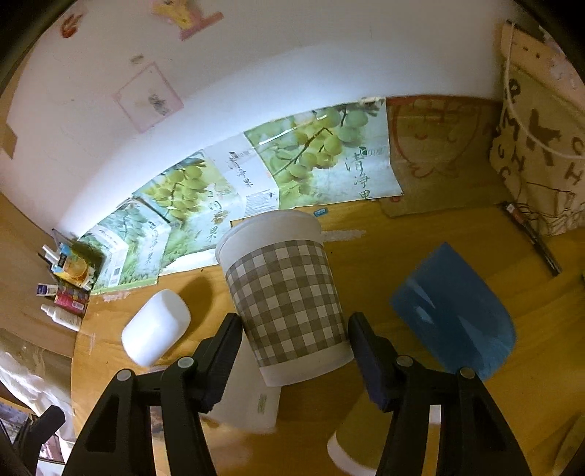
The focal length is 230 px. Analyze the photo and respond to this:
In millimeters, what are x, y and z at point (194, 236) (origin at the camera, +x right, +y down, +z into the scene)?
(-155, -34, 321)

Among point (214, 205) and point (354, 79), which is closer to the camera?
point (354, 79)

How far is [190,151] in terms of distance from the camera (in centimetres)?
23.2

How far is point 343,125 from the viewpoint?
0.692ft

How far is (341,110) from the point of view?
0.19 m

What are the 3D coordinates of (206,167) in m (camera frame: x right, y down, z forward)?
(-0.116, -0.118, 0.257)

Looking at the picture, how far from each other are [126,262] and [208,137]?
13.14 inches

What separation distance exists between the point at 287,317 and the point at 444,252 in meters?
0.12

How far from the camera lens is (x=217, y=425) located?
181mm

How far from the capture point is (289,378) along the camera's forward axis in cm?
9.8

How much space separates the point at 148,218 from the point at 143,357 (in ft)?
0.79

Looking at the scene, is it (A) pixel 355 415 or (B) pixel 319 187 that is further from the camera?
(B) pixel 319 187

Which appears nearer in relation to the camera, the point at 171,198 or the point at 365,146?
the point at 365,146

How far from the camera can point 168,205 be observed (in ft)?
1.03

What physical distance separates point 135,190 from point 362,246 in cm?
33.2

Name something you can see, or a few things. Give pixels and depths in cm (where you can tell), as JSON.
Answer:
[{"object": "wooden tabletop", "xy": [421, 263]}, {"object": "grey-and-white checked paper cup", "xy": [283, 293], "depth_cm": 10.5}]

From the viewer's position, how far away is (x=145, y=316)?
8.32 inches

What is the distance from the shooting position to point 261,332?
0.10 m
